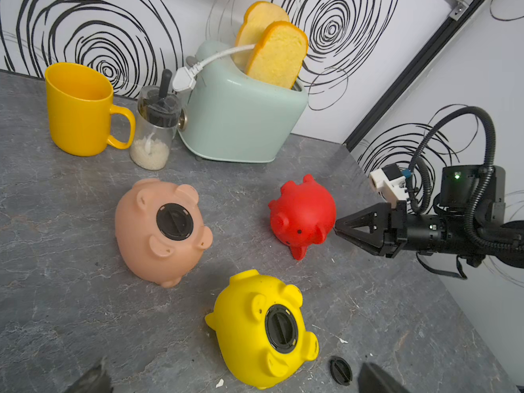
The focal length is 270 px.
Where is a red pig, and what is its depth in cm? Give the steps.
Location: (303, 213)
Opposite edges: (276, 236), (329, 192)
Apparent size = sqrt((329 - 276)^2 + (236 - 192)^2) = 69 px
Real size: about 11.4 cm
Depth = focal length * real size / apparent size = 270 * 11.4 / 69 = 44.6 cm
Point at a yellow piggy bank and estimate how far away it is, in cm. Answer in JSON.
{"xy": [265, 342], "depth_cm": 26.4}
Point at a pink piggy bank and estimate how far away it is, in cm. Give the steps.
Location: (162, 235)
Opposite edges: (119, 247), (201, 216)
Apparent size = sqrt((201 - 119)^2 + (247 - 216)^2) = 88 px
Real size: about 9.8 cm
Depth = focal length * real size / apparent size = 270 * 9.8 / 88 = 30.1 cm
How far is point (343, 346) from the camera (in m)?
0.42
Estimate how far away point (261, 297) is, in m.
0.27
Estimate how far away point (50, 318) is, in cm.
28.1
